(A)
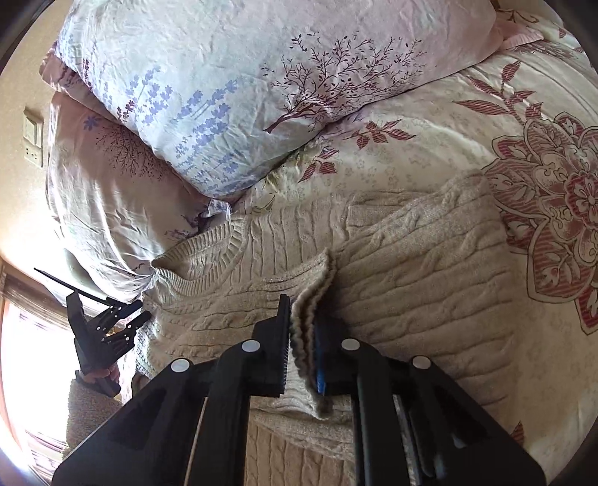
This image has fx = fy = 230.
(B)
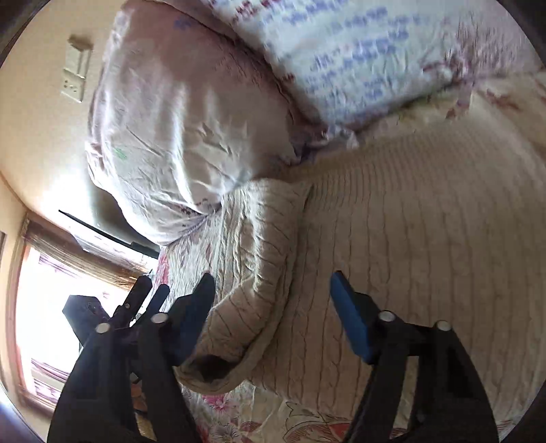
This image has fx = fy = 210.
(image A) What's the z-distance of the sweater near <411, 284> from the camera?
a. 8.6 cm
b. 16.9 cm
a.

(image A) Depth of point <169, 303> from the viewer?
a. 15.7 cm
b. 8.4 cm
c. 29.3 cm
c.

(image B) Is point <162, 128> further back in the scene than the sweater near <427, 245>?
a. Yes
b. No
a.

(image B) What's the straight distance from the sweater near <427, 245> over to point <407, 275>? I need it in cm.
2.3 cm

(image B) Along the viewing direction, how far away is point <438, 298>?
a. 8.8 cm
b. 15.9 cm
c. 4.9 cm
a.

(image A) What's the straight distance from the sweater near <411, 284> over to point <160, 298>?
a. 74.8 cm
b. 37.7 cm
b.

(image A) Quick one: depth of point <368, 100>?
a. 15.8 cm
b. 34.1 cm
a.

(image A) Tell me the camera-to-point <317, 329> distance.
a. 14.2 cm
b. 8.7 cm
b.

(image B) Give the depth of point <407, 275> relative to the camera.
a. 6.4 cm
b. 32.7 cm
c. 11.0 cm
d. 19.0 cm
c.

